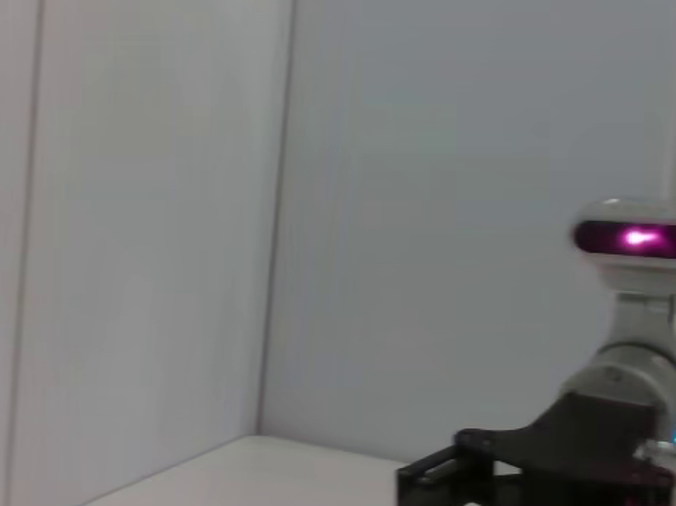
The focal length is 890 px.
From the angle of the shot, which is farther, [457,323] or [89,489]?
[457,323]

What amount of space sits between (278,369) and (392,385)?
126mm

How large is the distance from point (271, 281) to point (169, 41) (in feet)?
0.99

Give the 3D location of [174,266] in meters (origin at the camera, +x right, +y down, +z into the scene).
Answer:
(-0.142, 0.012, 0.777)

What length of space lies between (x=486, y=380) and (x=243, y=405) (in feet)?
0.83

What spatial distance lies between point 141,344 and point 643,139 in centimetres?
49.4

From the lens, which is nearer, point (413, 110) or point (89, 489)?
point (89, 489)

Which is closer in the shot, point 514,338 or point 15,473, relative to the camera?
point 15,473

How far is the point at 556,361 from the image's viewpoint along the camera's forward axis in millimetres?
851

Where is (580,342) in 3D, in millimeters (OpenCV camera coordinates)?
(232, 86, 850)

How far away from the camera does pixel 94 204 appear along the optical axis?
667mm

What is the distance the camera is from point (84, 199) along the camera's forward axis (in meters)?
0.66

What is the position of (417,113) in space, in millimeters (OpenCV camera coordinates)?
(80, -140, 895)

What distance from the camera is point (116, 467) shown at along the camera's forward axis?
0.73 metres

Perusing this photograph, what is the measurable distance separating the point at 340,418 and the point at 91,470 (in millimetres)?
300

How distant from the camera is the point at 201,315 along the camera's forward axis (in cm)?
82.5

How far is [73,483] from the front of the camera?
0.68 m

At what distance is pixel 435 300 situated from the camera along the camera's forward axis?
35.06 inches

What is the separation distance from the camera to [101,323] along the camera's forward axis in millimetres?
691

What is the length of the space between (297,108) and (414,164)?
0.14 meters

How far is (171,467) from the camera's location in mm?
804
